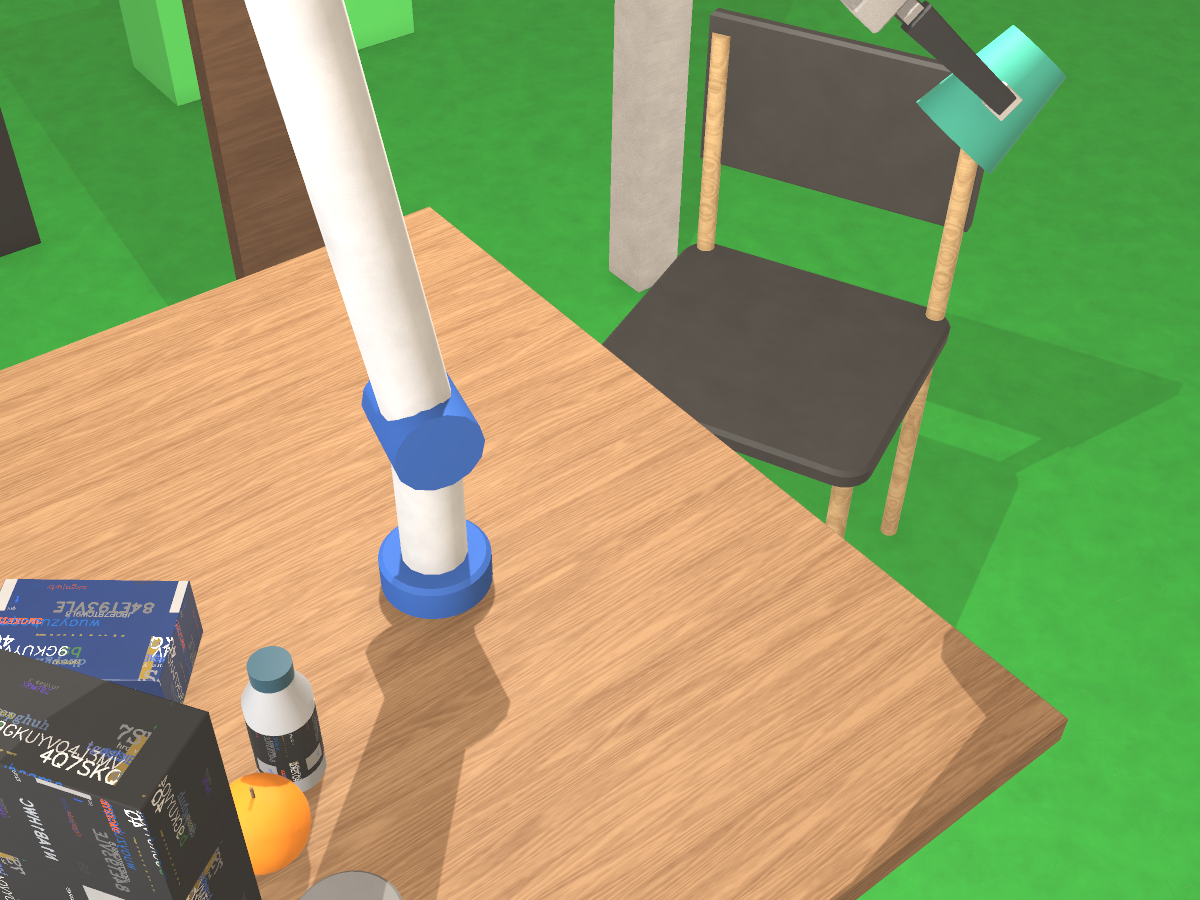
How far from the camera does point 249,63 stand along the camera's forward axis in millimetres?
2042

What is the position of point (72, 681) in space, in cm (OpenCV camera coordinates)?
(-26.4, 11.6, 69.9)

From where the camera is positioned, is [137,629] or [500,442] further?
[500,442]

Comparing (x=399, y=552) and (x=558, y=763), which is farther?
(x=399, y=552)

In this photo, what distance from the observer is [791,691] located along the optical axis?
1.068 m

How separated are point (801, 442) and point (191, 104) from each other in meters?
2.225

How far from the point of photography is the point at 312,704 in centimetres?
95.9

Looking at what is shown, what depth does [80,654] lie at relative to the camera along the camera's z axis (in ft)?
3.311

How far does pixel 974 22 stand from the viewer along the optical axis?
153.22 inches

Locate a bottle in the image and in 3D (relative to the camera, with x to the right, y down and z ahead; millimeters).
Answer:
(282,719), at (-213, 181, 939)

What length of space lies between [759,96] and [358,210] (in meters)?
1.271

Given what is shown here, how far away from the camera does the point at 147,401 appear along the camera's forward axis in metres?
1.311

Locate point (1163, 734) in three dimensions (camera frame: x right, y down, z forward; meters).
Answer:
(0.847, 0.428, 2.101)

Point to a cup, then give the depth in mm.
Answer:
(976, 117), 1047 mm

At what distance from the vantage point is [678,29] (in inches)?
101.15

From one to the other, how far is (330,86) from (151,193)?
255.4 centimetres

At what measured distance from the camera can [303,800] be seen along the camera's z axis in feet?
3.081

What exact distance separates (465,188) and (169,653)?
2322 millimetres

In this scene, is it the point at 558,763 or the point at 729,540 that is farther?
the point at 729,540
